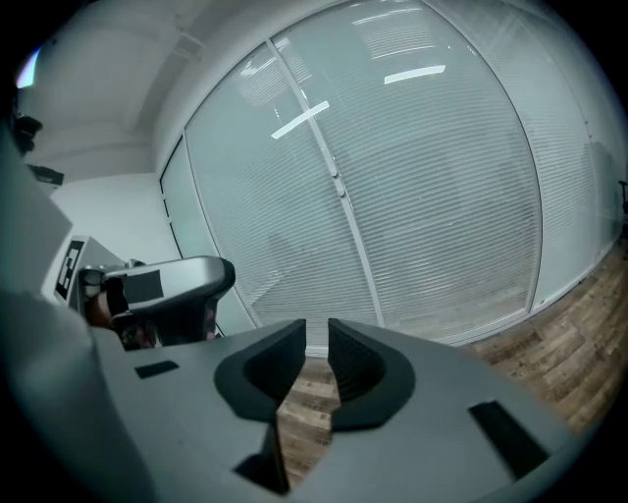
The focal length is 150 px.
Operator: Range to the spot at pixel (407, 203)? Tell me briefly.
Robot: Somewhere near 64.6 cm.
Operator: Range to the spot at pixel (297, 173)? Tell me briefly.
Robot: Somewhere near 80.4 cm.
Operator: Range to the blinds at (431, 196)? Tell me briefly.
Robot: Somewhere near 59.5 cm.
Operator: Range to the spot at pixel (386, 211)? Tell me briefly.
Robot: Somewhere near 69.4 cm.
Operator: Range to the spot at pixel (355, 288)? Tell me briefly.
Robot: Somewhere near 87.3 cm.
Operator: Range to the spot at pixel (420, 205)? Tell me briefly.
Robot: Somewhere near 62.5 cm.
